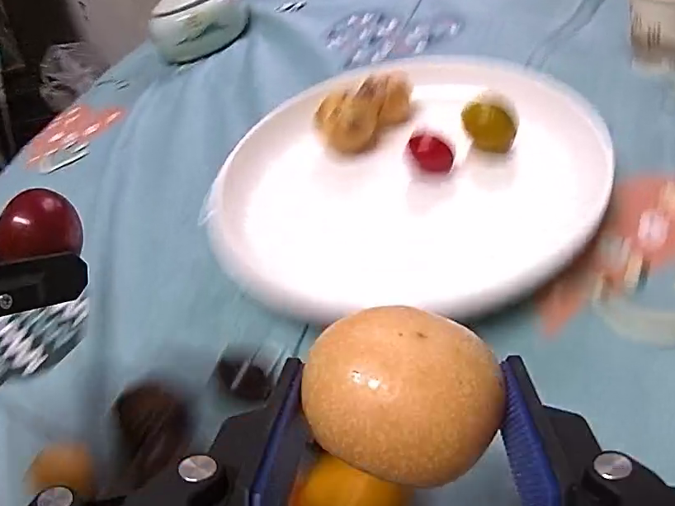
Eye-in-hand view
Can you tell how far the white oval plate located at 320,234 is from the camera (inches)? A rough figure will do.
12 in.
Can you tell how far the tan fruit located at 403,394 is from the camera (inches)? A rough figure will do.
4 in.
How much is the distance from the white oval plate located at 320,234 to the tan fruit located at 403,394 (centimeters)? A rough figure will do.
23 cm.
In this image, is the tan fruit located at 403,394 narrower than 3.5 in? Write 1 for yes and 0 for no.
1
